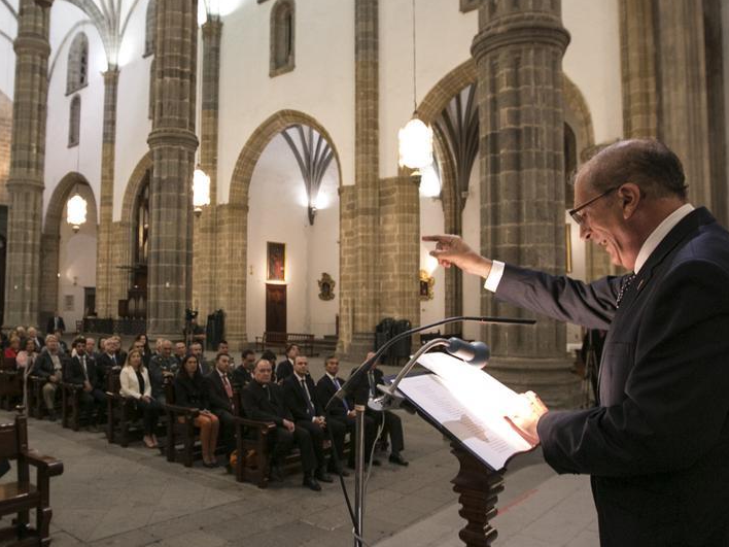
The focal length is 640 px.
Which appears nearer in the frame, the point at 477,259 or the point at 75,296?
the point at 477,259

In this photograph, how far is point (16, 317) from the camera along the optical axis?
15.4 metres

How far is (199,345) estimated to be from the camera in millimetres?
8161

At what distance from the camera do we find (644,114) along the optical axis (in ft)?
39.6

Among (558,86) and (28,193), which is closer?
(558,86)

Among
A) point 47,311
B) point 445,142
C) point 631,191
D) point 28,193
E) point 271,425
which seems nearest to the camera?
point 631,191

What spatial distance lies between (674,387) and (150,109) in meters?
21.9

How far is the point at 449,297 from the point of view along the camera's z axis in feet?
67.0

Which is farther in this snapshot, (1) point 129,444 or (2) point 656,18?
(2) point 656,18

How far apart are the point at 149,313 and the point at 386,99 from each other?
841 centimetres

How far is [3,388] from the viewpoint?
28.6ft

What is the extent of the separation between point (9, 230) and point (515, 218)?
1406 centimetres

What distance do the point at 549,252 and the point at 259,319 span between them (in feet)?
53.0

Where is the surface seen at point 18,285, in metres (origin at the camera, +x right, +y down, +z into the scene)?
(-9.03, 0.32, 15.58)

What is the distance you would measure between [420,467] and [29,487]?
3.67 metres

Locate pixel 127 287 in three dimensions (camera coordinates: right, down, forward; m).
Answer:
(-8.82, 0.54, 22.72)

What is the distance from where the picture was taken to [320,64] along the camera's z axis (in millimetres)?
17342

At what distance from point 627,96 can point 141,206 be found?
17.1 m

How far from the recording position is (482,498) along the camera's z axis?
262cm

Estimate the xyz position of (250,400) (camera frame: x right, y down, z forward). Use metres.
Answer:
(-1.10, 1.21, 6.01)

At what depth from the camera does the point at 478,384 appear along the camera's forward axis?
5.23 feet

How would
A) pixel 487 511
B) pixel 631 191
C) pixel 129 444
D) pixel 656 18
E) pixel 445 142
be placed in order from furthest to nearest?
pixel 445 142 → pixel 656 18 → pixel 129 444 → pixel 487 511 → pixel 631 191

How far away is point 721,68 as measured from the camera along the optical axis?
12.0m
